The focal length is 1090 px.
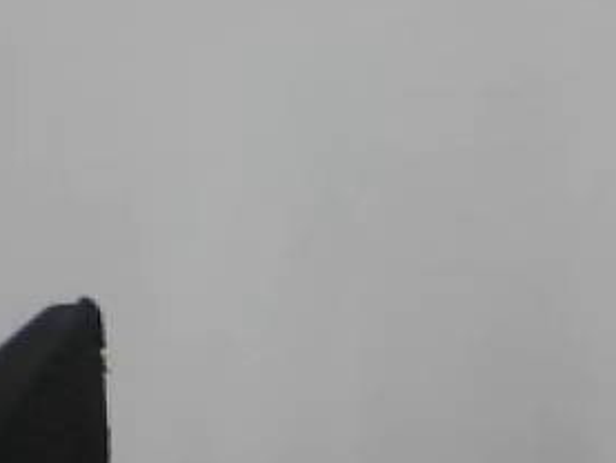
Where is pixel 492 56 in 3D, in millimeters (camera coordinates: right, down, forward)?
(72, -68, 416)

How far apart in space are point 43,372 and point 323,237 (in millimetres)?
276

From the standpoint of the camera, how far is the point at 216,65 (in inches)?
16.83

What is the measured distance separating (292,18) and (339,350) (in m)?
0.147

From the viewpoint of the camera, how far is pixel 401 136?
40.1cm

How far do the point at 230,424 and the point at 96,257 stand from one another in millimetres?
80

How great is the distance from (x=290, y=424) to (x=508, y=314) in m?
0.078

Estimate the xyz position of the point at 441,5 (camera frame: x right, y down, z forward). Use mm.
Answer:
(54, -91, 432)

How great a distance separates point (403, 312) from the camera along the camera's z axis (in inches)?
14.36

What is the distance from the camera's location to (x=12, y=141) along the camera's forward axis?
1.370 feet

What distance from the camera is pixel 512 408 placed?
1.128 feet

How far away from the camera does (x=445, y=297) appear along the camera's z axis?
1.200ft

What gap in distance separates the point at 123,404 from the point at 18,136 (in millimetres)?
119

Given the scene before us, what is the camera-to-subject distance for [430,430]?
34.3 cm

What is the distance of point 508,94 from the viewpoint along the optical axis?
0.406 metres

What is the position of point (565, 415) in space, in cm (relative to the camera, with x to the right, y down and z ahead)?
(8.0, 5.6, 34.1)

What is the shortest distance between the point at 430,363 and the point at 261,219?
0.080 metres

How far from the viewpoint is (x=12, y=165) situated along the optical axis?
41.2 cm
